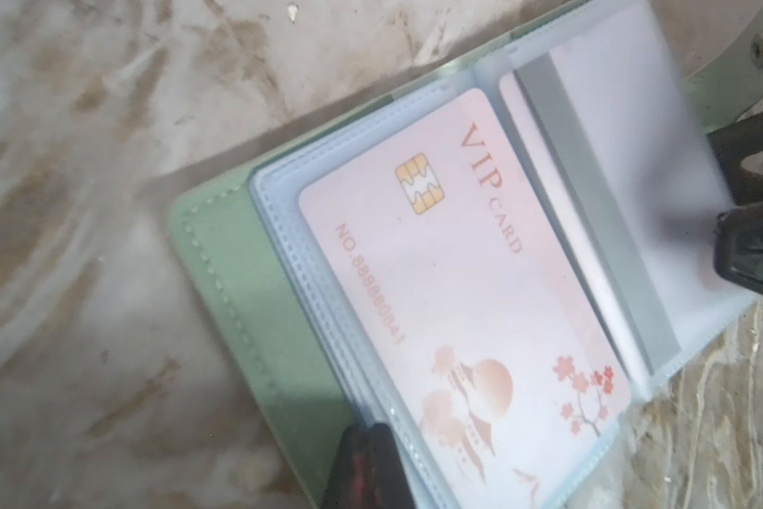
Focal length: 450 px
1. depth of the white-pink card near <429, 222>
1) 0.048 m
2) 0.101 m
2
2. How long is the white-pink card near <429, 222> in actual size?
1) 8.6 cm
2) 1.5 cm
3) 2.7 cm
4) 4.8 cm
1
